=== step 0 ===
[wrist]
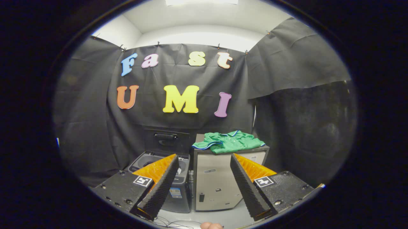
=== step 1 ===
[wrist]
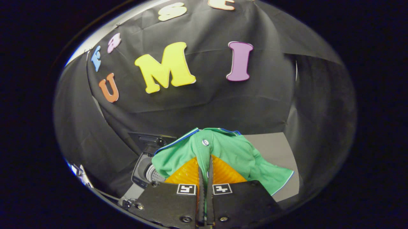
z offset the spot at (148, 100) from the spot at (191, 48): 0.22 m
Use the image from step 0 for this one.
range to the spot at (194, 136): 1.05 m
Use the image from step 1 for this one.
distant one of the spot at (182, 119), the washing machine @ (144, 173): the spot at (182, 119)
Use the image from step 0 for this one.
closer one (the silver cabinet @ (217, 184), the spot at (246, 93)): the silver cabinet @ (217, 184)
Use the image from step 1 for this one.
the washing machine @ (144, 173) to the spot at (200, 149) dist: 0.66 m
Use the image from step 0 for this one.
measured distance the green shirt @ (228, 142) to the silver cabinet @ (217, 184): 0.32 m
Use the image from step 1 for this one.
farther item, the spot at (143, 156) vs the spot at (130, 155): the spot at (130, 155)
